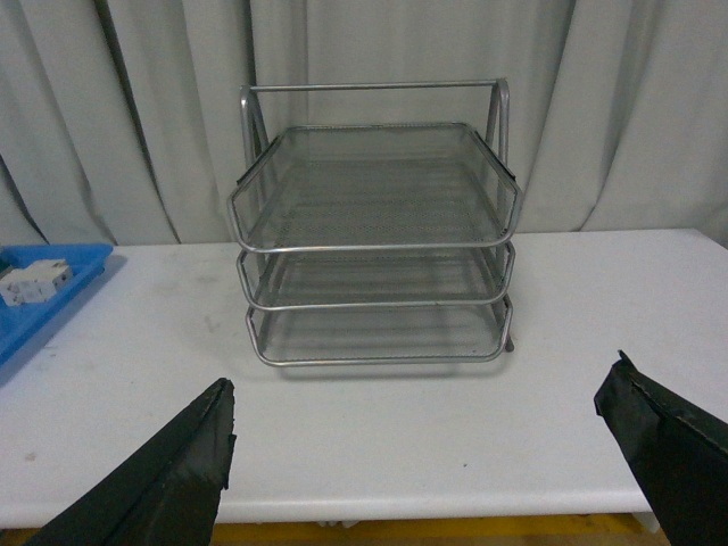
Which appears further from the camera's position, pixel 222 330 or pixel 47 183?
pixel 47 183

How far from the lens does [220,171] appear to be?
0.67 m

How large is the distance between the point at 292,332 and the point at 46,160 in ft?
1.57

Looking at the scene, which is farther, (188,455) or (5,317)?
(5,317)

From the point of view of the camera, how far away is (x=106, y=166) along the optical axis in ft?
2.23

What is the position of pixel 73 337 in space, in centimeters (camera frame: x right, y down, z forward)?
(-36.5, 7.4, 56.4)

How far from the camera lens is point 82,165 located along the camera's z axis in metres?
0.69

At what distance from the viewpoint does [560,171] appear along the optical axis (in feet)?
2.26

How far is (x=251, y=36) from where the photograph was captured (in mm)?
594

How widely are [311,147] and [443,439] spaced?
1.501 feet

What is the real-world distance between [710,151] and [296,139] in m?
0.61

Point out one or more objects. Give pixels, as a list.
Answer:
- silver wire-mesh rack (374,234)

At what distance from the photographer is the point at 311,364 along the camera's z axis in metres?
0.46

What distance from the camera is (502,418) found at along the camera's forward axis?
0.43 metres

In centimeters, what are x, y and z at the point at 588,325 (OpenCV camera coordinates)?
(27.3, 5.8, 54.8)

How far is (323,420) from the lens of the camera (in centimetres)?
43.7

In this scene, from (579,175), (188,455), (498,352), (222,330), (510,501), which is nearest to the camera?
(188,455)

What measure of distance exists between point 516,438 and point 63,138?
0.72 meters
